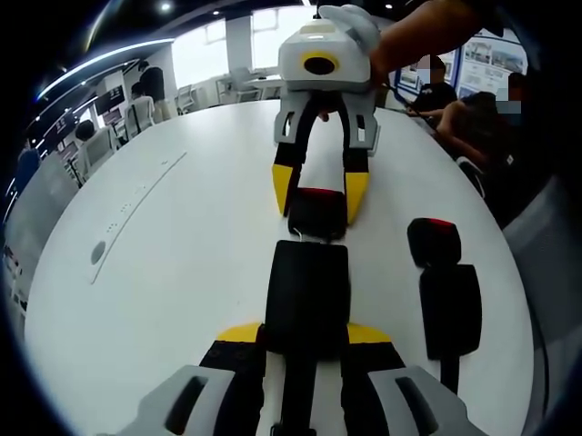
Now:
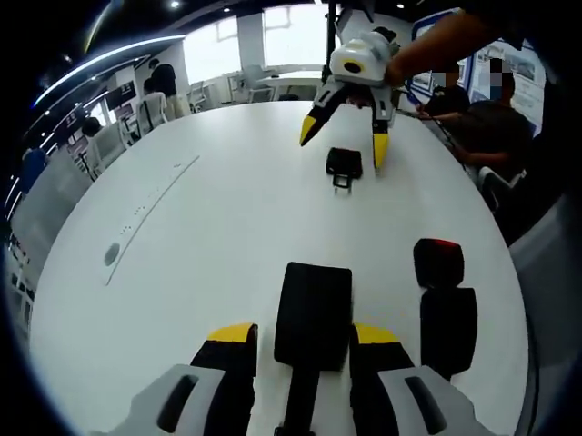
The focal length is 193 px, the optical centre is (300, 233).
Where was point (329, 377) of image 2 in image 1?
[328, 368]
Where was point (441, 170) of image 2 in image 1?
[429, 158]
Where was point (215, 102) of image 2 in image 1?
[202, 105]
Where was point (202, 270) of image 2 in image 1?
[188, 260]
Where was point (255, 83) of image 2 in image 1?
[243, 85]
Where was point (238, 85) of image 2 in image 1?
[226, 88]
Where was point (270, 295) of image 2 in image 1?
[259, 282]
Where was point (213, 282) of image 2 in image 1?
[199, 273]
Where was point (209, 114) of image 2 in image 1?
[196, 115]
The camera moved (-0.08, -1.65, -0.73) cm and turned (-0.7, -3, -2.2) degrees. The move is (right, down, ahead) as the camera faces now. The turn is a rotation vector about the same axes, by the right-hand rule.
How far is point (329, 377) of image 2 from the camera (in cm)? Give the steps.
Match in image 1: (328, 368)
Lens distortion: too large to triangulate
Depth by eye ≈ 11.3 cm
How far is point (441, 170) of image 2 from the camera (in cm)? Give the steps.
Match in image 1: (429, 158)
Lens distortion: too large to triangulate
Depth by eye ≈ 28.7 cm
